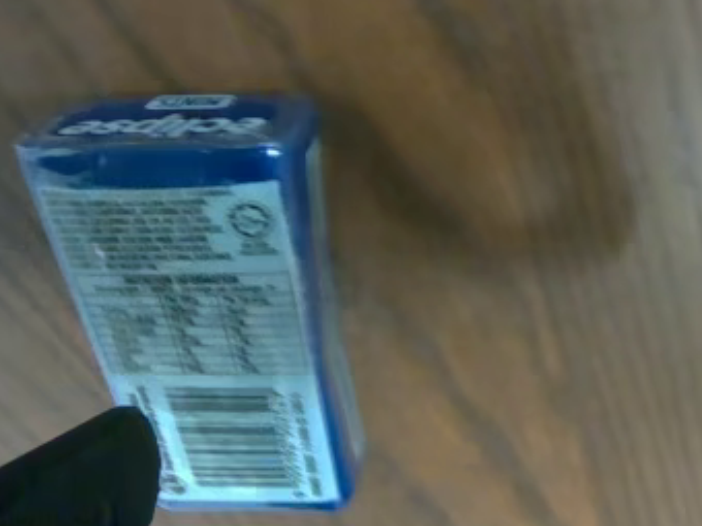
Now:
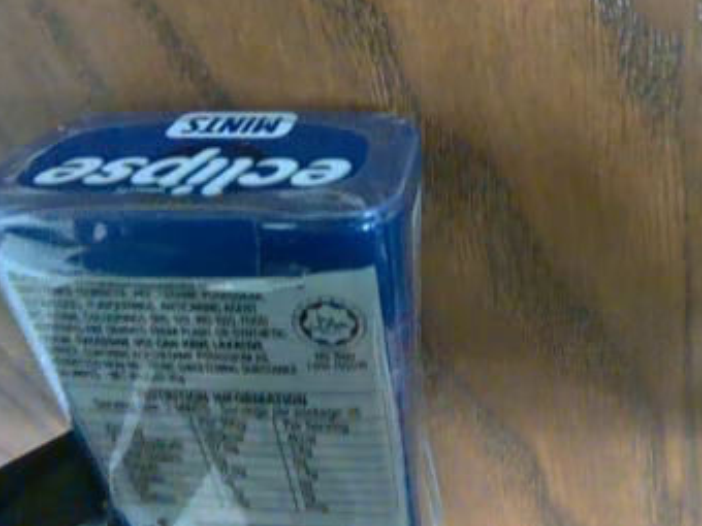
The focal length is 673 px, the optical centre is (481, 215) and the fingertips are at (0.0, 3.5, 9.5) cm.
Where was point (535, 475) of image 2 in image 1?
[446, 373]
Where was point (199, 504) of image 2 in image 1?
[167, 371]
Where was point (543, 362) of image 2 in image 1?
[435, 273]
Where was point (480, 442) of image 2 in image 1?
[398, 348]
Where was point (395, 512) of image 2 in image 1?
[306, 372]
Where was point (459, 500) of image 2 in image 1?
[388, 398]
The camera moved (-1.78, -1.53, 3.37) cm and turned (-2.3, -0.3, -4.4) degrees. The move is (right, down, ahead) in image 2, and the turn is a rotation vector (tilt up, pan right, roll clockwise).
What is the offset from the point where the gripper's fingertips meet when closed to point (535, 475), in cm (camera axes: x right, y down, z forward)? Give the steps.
Match in image 1: (446, 373)
Lens distortion: small
With the camera's turn undone = (446, 373) rotated by (2.3, 0.3, 4.4) degrees = (439, 342)
Parallax in y = 342 - 475 = -133 px
Pixels from centre = 342 - 215 = 127 px
Depth = (focal length * move down - pixels from centre * move ahead) / parallax = (673 * (-1.53) - 127 * 3.37) / (-133) = (-1029.69 - 427.99) / (-133) = -1457.68 / (-133) = 11.0 cm
Right of the camera = (x - centre x) * depth / focal length = (535 - 481) * 11.0 / 673 = 0.9 cm
Down from the camera = (y - centre y) * depth / focal length = (475 - 215) * 11.0 / 673 = 4.2 cm
Offset = (right, down, depth) - fingertips = (0.9, 4.2, 11.0) - (0.0, 3.5, 9.5) = (0.9, 0.7, 1.5) cm
Between the fingers? maybe
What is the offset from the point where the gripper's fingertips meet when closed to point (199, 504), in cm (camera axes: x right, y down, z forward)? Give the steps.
Match in image 1: (167, 371)
Lens distortion: small
With the camera's turn undone = (167, 371) rotated by (2.3, 0.3, 4.4) degrees = (164, 318)
Parallax in y = 318 - 504 = -186 px
Pixels from centre = 318 - 215 = 103 px
Depth = (focal length * move down - pixels from centre * move ahead) / parallax = (673 * (-1.53) - 103 * 3.37) / (-186) = (-1029.69 - 347.11) / (-186) = -1376.8 / (-186) = 7.4 cm
Right of the camera = (x - centre x) * depth / focal length = (199 - 481) * 7.4 / 673 = -3.1 cm
Down from the camera = (y - centre y) * depth / focal length = (504 - 215) * 7.4 / 673 = 3.2 cm
Offset = (right, down, depth) - fingertips = (-3.1, 3.2, 7.4) - (0.0, 3.5, 9.5) = (-3.1, -0.3, -2.1) cm
Between the fingers? maybe
